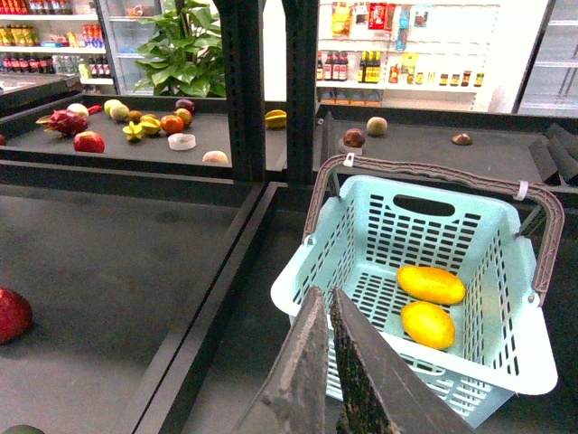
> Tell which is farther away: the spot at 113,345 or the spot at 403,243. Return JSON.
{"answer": "spot at 403,243"}
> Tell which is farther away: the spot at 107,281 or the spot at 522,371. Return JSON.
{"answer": "spot at 107,281"}
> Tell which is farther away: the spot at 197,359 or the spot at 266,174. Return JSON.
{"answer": "spot at 266,174"}
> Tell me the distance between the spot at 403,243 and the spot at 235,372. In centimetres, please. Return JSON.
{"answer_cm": 38.8}
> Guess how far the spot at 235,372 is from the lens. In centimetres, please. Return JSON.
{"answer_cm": 53.5}
